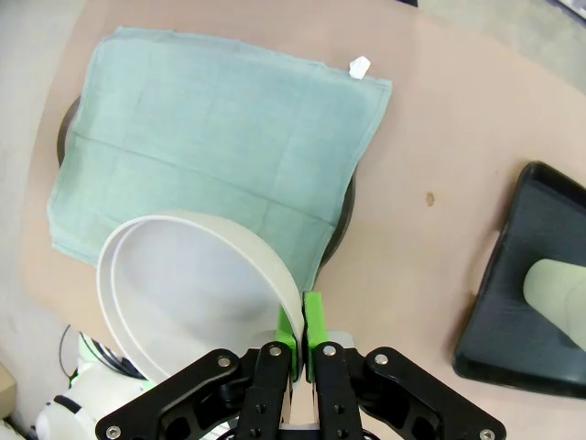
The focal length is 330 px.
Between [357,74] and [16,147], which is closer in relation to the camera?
[357,74]

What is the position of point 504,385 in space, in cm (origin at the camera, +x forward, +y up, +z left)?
(35.3, -21.4, -28.0)

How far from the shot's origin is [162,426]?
0.077 metres

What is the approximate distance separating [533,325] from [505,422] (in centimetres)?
16.9

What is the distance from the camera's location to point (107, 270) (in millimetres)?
153

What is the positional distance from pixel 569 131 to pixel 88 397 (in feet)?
2.896

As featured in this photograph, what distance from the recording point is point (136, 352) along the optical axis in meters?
0.167

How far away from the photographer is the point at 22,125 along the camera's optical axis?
1149mm

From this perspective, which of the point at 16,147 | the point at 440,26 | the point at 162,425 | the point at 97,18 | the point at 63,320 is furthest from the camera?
the point at 16,147

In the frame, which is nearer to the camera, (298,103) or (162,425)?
(162,425)

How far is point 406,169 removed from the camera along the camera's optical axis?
37.0 cm

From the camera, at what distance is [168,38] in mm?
379

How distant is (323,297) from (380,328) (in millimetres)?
82

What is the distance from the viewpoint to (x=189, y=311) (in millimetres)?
174

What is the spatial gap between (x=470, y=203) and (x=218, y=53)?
0.358 metres

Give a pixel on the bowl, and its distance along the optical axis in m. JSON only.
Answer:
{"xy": [184, 293], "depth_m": 0.170}

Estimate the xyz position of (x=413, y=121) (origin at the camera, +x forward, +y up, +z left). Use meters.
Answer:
(0.364, 0.125, -0.137)

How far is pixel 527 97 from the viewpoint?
1.117 ft
